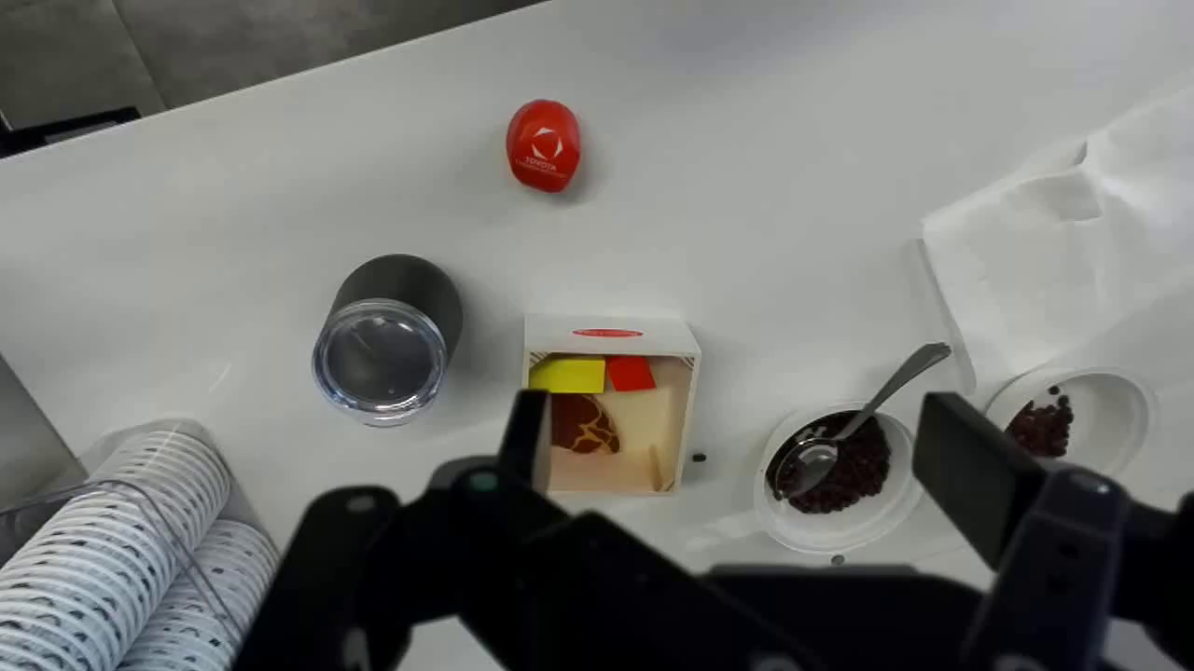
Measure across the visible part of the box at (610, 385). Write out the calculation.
Physical size ~ 14.7 cm
Edge pixels: (607, 492), (613, 317)
Apparent size = sqrt((613 - 607)**2 + (492 - 317)**2) = 175 px
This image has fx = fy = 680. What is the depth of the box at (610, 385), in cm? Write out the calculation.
Depth = focal length * physical size / apparent size = 680 * 14.7 / 175 = 57.1 cm
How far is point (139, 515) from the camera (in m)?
0.488
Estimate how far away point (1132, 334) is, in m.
0.610
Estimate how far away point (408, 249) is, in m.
0.513
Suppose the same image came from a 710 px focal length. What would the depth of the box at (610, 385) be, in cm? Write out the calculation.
Depth = focal length * physical size / apparent size = 710 * 14.7 / 175 = 59.6 cm
